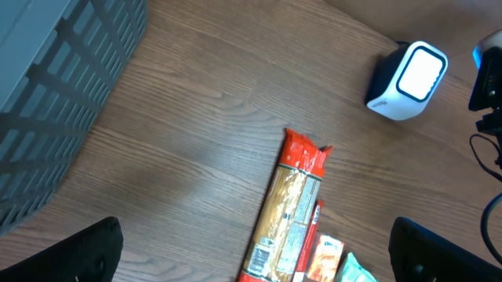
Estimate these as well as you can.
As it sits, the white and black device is 9.0 cm tall.
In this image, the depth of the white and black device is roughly 44.8 cm.
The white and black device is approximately 11.0 cm in width.
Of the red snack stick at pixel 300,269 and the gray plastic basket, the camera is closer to the gray plastic basket.
